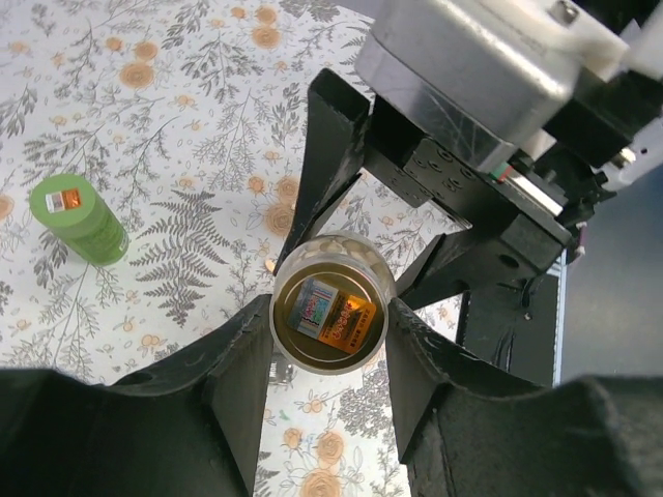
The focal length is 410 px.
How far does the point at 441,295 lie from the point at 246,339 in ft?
0.350

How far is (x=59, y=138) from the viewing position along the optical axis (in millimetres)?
459

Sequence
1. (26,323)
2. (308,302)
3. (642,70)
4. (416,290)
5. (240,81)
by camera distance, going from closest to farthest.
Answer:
(642,70), (308,302), (416,290), (26,323), (240,81)

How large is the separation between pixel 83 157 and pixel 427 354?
0.496 metres

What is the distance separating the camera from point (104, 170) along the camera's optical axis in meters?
0.456

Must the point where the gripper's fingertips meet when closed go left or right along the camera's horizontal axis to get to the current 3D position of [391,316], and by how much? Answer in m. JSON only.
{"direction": "right", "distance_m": 0.020}

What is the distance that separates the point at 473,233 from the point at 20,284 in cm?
44.3

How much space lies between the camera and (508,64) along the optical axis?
75 mm

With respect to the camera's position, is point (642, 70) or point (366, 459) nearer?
point (642, 70)

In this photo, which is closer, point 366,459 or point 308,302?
point 308,302

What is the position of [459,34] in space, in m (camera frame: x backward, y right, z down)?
(-0.076, 0.024, -0.042)

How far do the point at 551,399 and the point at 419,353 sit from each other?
0.163ft

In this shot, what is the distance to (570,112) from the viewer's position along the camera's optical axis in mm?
80

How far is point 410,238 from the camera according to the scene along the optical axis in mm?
507

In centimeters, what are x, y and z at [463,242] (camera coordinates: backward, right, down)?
(-16.5, 5.3, -0.4)

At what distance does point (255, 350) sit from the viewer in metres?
0.108

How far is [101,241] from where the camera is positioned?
1.230 ft

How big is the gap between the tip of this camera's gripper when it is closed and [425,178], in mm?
68

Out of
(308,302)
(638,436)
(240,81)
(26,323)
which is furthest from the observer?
(240,81)

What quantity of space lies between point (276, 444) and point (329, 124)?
13.89 inches

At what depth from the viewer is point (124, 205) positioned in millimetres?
448

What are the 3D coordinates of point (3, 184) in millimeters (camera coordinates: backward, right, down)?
(-429, -354, -72)

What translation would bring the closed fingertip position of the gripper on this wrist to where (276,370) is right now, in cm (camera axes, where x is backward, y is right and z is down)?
(-27.3, -5.8, 10.4)

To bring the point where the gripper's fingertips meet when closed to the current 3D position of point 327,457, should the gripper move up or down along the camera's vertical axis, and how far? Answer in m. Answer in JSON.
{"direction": "down", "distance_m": 0.188}

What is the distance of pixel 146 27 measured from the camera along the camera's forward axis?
0.532 meters

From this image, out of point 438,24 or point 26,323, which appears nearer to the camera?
point 438,24

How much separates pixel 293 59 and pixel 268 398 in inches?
17.56
